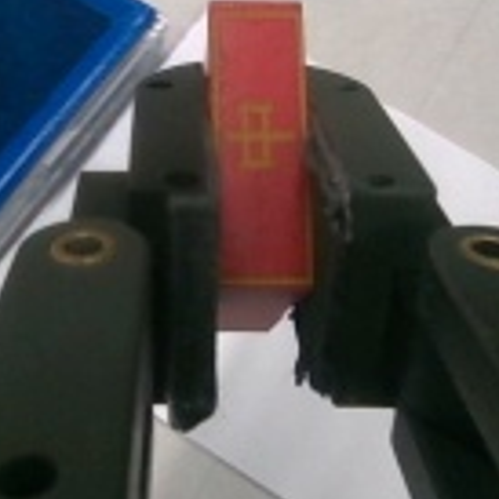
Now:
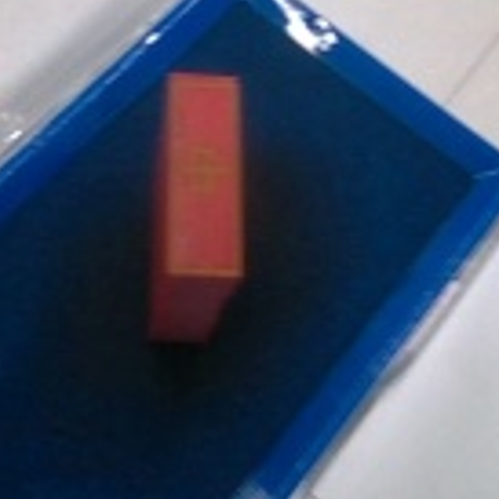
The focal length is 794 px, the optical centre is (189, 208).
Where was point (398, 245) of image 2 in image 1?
[39, 81]
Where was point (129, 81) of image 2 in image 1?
out of view
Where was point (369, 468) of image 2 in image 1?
hidden
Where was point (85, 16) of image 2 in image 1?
out of view
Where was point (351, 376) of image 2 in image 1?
out of view
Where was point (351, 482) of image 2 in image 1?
hidden
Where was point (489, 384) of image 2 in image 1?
hidden
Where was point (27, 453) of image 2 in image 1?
out of view
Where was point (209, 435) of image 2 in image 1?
out of view
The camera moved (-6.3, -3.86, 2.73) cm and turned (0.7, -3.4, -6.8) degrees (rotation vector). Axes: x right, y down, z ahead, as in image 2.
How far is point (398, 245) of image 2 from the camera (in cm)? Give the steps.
Match in image 1: (39, 81)
Lens distortion: small
Corrected for the turn = (39, 81) rotated by (-0.7, 3.4, 6.8) degrees = (103, 78)
Shift in x = 103 - 398 = -295 px
Pixels from centre = 103 - 189 = -86 px
Depth = (focal length * move right - pixels from centre * move ahead) / shift = (794 * (-6.3) - (-86) * 2.73) / (-295) = (-5002.2 - (-234.78)) / (-295) = -4767.42 / (-295) = 16.2 cm
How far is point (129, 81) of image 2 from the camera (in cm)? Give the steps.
Match in image 1: out of view, so can't triangulate
Depth ≈ 16.7 cm
